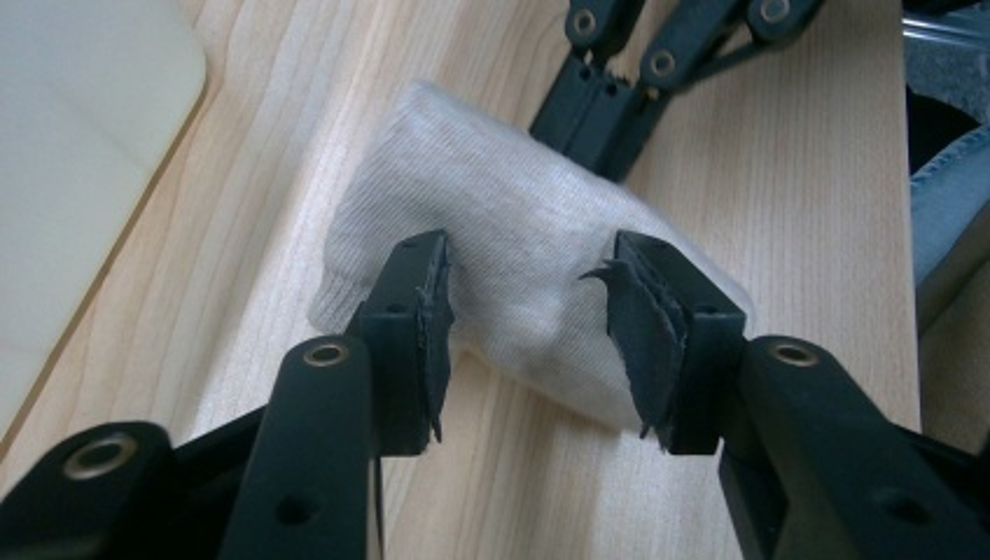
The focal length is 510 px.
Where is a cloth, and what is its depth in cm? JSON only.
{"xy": [458, 176], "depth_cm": 8.6}
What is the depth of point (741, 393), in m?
0.069
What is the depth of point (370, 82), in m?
0.170
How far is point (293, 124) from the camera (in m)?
0.164
